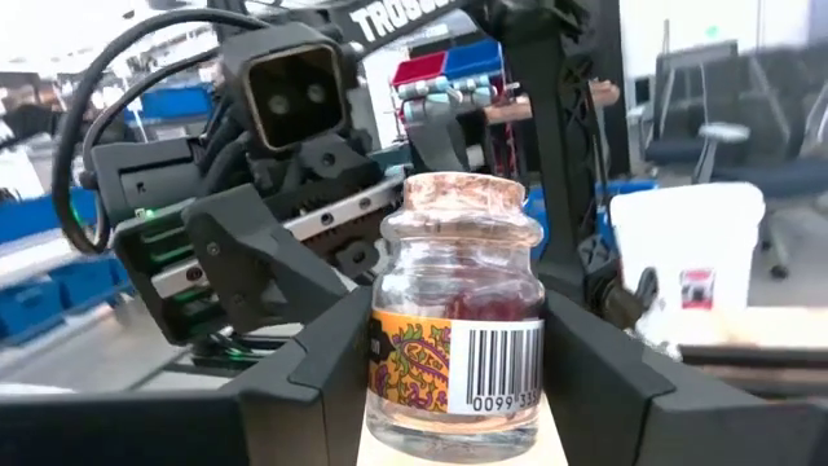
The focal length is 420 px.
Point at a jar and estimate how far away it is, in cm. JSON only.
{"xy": [456, 328], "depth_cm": 7.9}
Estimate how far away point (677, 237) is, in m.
1.328
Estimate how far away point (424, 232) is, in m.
0.086
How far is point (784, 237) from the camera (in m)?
2.325
